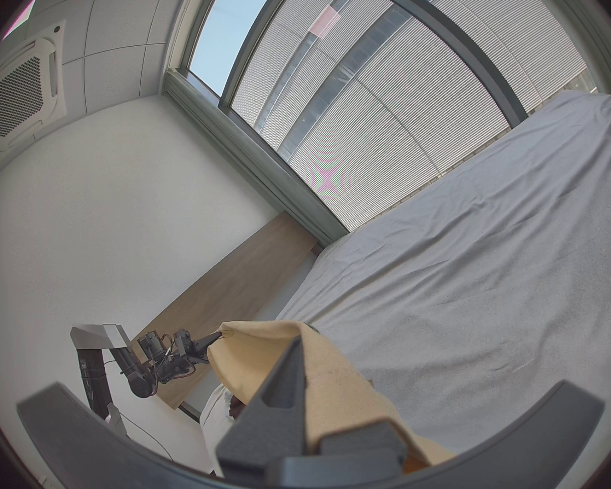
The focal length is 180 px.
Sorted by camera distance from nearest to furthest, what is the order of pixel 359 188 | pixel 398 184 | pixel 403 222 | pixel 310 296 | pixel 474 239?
pixel 474 239 → pixel 403 222 → pixel 310 296 → pixel 398 184 → pixel 359 188

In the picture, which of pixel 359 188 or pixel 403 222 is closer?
pixel 403 222

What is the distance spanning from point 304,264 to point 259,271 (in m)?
0.40

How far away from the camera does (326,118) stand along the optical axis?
109.7 centimetres

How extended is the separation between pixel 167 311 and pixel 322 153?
4.668 ft

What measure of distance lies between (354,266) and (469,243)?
51.0 cm

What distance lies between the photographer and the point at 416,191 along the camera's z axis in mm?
1066

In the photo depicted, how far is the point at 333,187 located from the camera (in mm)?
1365

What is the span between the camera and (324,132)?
45.68 inches

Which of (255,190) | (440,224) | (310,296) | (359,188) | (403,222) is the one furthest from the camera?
(255,190)

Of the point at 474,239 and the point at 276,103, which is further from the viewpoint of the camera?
the point at 276,103

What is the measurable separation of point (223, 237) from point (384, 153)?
1218 mm

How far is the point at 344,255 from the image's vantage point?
1.06 m

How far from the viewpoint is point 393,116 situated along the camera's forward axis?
884 mm

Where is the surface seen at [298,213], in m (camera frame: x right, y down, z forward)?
(-0.054, -0.251, 1.468)

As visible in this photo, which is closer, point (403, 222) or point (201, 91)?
point (403, 222)

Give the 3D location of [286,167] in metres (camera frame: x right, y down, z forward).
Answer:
(-0.157, -0.625, 1.425)

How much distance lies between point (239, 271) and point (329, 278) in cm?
57.8

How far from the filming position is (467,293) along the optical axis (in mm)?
285

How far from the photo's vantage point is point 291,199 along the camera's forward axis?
1416mm

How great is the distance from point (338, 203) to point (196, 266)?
111.3 cm

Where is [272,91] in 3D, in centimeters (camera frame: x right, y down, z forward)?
(-26.2, -118.2, 114.2)

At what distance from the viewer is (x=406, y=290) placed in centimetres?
44.3
